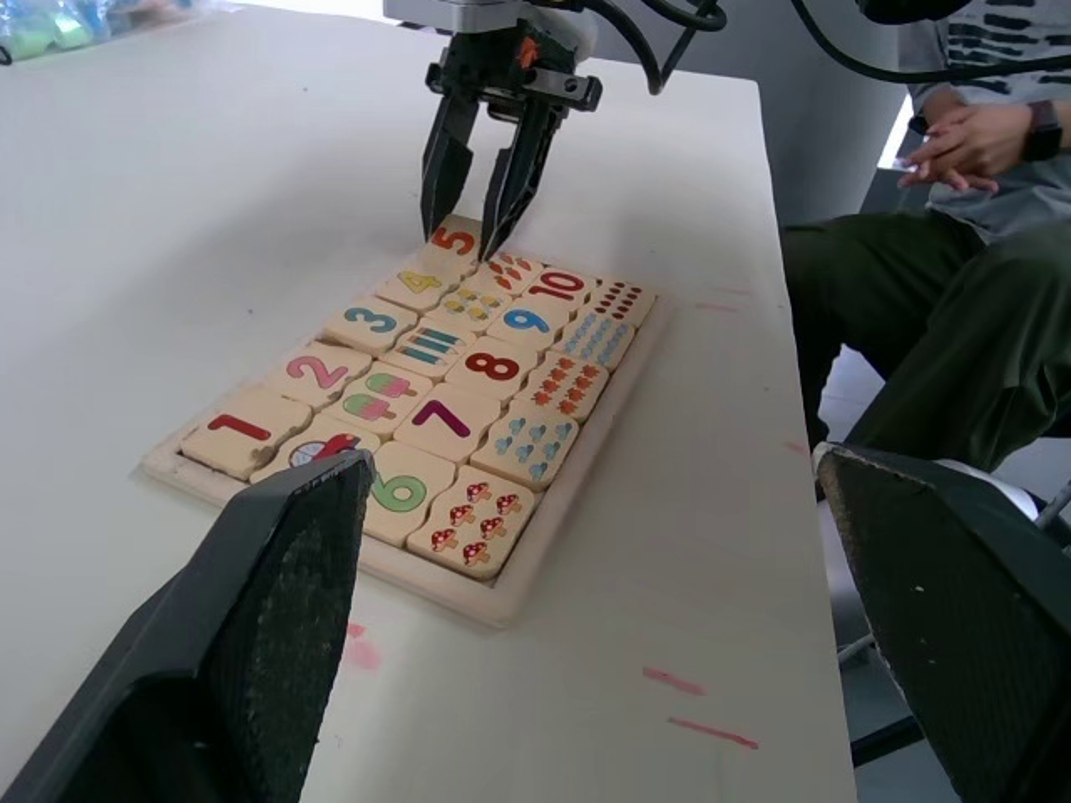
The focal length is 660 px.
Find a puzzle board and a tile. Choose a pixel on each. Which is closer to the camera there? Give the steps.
Puzzle board: at (481, 380), depth ~ 25.1 cm
Tile: at (477, 519), depth ~ 19.9 cm
Comparison: 19.9 < 25.1
Answer: tile
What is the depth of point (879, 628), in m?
0.086
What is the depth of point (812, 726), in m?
0.165
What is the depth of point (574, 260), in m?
0.344
